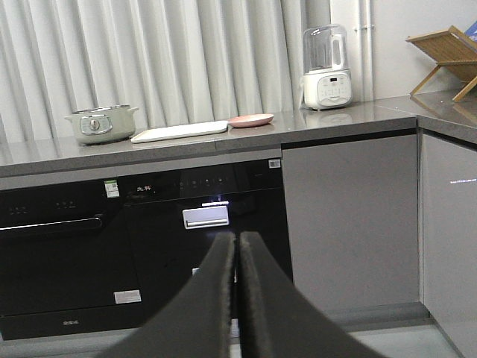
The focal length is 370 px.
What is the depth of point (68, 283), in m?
1.43
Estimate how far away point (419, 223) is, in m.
1.34
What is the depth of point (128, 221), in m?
1.37
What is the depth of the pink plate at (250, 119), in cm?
151.4
